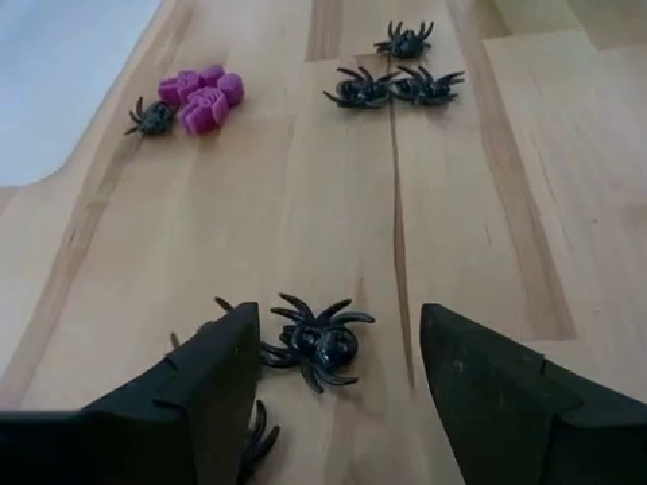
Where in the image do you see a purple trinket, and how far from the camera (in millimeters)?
(204,99), 198 millimeters

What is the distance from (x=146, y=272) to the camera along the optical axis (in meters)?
0.153

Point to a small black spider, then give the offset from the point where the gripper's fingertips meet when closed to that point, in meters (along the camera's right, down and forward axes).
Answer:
(318,342), offset (-0.006, 0.009, 0.015)

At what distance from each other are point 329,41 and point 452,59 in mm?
67

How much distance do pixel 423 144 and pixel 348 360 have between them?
0.092 meters

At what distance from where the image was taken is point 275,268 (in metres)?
0.146

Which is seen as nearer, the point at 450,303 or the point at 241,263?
the point at 450,303

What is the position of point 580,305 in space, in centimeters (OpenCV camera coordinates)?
(7.1, 1.7, 12.3)

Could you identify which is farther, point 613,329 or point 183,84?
point 183,84

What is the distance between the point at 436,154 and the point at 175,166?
10.9 centimetres

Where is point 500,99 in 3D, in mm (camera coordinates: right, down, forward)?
(72, -59, 182)

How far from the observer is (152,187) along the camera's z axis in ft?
0.593

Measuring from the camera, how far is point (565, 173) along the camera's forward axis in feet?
0.503

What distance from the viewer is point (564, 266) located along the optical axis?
0.131 metres

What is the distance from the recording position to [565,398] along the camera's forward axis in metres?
0.064

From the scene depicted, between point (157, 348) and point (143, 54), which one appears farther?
point (143, 54)

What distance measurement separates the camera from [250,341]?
0.292ft

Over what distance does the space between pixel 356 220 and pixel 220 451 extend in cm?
9.8

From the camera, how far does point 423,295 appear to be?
0.433 feet
